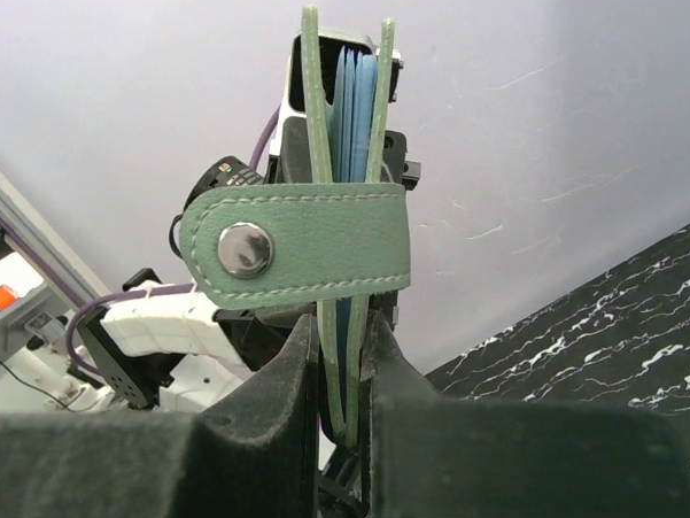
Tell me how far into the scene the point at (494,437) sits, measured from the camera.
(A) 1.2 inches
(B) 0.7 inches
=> A
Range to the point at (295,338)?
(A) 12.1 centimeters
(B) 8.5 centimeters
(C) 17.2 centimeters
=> A
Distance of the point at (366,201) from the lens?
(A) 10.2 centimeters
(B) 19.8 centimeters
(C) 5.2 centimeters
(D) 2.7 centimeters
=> A
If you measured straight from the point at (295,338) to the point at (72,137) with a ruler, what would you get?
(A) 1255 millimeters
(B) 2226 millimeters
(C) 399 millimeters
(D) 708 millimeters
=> D
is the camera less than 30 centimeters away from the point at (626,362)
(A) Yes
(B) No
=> B
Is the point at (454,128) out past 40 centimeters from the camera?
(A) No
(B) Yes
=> B
